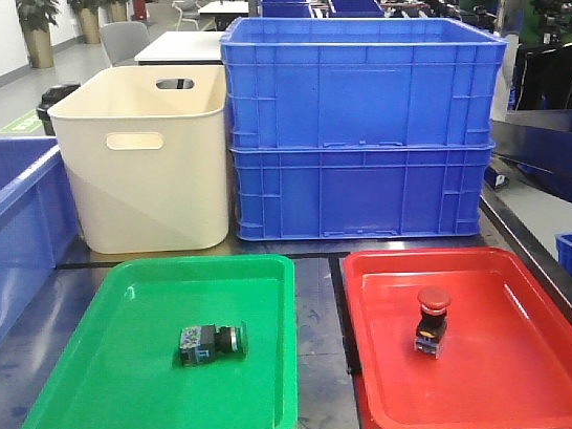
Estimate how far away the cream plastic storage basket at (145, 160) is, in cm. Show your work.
Edge pixels: (63, 161), (227, 158)
Physical span ≈ 24.1 cm
Span in the image = √((227 - 63)² + (161 - 158)²) = 164 px
Focal length ≈ 520 px
Distance = focal length · physical span / span in the image = 520 · 24.1 / 164 = 76.4 cm
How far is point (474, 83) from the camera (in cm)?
78.2
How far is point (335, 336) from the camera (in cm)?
66.0
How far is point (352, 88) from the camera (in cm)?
77.1
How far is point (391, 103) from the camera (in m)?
0.784
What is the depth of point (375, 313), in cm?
69.9
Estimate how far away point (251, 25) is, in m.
1.009
